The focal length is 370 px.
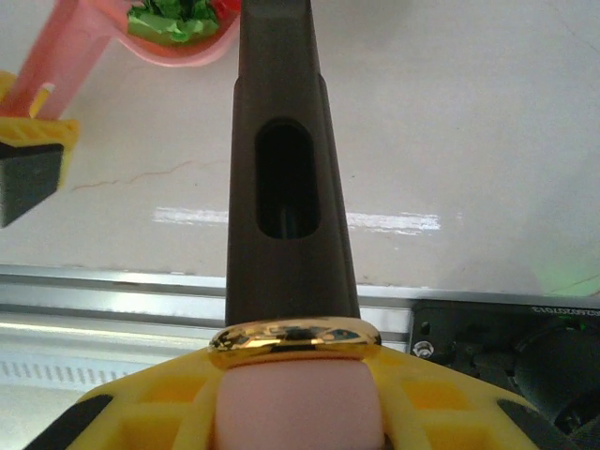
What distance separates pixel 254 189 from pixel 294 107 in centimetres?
2.3

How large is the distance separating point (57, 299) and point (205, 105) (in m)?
0.211

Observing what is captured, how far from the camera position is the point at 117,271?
0.286 metres

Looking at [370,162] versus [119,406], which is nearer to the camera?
[119,406]

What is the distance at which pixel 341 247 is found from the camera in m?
0.073

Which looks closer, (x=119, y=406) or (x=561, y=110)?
(x=119, y=406)

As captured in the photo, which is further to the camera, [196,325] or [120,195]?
[196,325]

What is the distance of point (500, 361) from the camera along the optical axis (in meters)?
0.265

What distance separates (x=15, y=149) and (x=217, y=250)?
0.437ft

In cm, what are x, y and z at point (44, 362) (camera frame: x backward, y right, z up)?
(-33.2, -23.1, -12.5)

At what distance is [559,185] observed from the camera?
0.721ft

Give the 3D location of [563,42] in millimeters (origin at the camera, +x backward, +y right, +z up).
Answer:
(-194, 141, 97)

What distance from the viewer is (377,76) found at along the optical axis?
0.695ft

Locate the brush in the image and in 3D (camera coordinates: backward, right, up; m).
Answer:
(281, 187), at (-0.079, -0.004, 0.008)

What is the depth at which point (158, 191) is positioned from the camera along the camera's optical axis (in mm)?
257

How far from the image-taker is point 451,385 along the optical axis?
0.069 metres

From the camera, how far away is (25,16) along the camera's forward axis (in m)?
0.226

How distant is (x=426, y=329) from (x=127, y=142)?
9.69 inches
